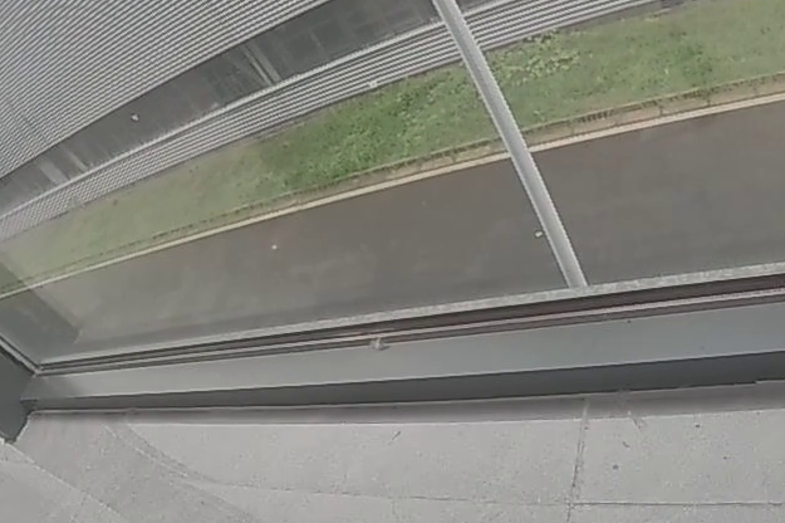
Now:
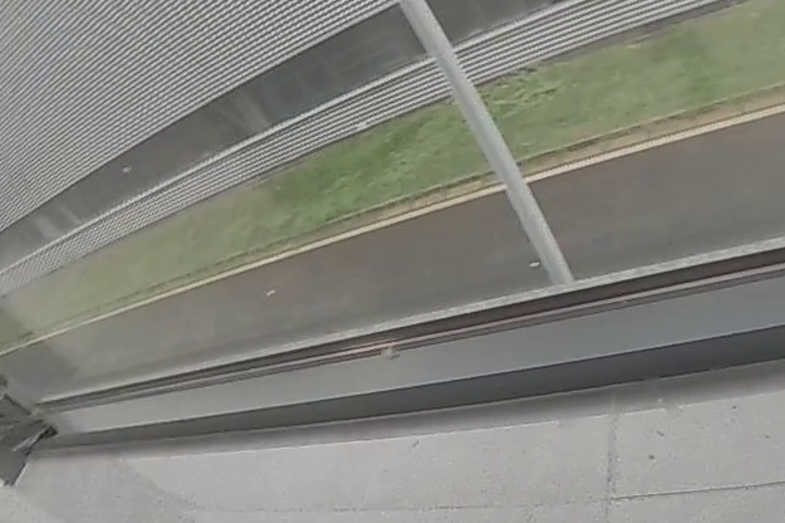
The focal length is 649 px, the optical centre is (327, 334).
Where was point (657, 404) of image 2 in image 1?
[625, 416]
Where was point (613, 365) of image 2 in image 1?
[586, 376]
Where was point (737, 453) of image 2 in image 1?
[694, 471]
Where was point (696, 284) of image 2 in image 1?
[672, 305]
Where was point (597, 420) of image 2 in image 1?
[567, 427]
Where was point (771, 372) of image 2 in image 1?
[736, 396]
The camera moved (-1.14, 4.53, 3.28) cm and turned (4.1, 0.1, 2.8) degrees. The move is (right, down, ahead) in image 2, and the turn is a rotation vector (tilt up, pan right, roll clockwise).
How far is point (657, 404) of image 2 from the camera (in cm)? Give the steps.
Match in image 1: (625, 416)
Lens distortion: too large to triangulate
Depth ≈ 57.5 cm
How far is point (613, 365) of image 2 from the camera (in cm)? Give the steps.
Match in image 1: (586, 376)
Lens distortion: too large to triangulate
Depth ≈ 60.0 cm
